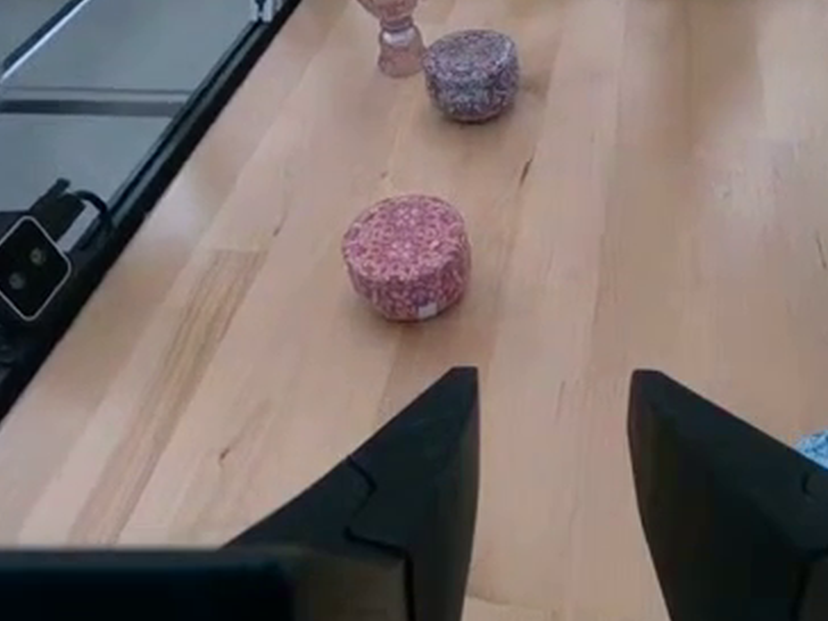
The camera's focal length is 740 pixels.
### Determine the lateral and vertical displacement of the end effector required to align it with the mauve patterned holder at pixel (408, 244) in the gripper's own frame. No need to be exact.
left 5 centimetres, then down 6 centimetres

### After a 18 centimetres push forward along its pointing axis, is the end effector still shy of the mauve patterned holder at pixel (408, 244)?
yes

